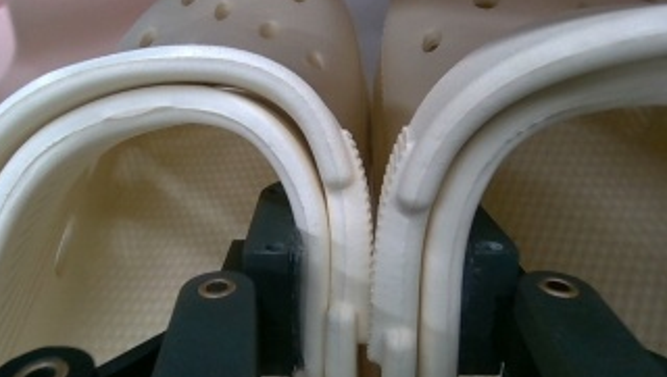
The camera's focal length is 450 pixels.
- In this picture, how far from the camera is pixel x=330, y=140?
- About 0.082 meters from the camera.
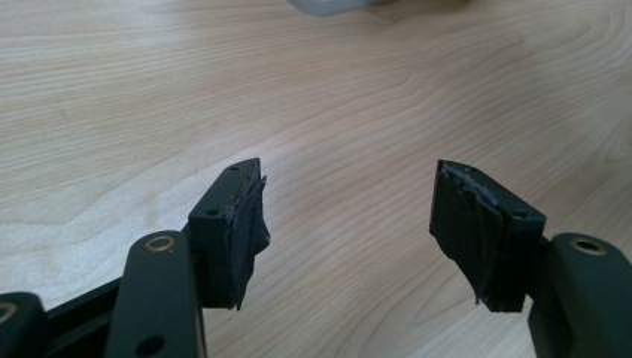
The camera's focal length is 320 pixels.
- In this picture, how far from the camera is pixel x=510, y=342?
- About 0.175 meters from the camera.
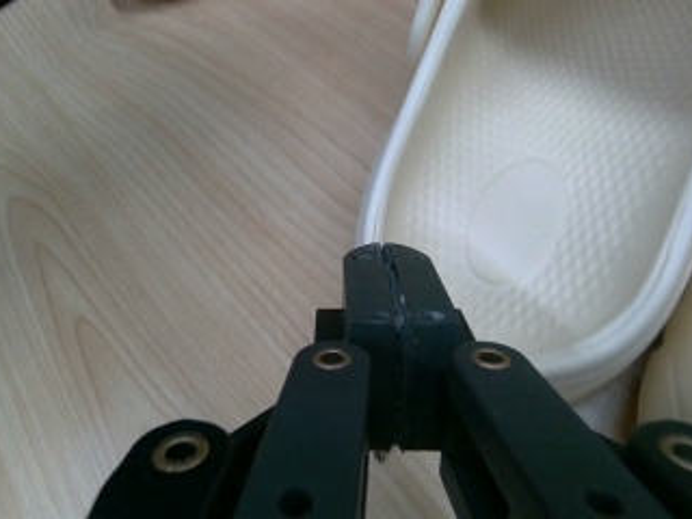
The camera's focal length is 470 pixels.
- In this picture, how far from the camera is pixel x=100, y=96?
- About 0.253 meters from the camera.
